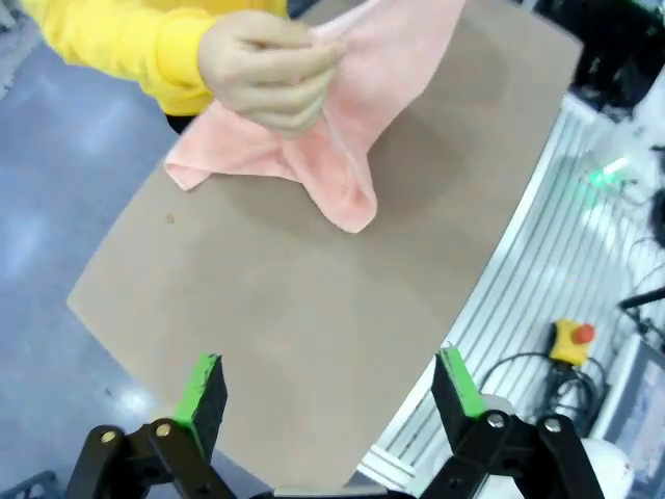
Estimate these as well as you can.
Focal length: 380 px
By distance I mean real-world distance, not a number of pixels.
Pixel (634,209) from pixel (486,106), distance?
19.6 inches.
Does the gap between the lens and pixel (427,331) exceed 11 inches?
Yes.
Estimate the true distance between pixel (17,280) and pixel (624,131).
101.5 inches.
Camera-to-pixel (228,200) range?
24.9 inches.
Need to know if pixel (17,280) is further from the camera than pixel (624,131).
Yes.
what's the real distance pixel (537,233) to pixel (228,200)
25.2 inches.
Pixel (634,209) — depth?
28.9 inches.
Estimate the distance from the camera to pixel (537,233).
29.2 inches.
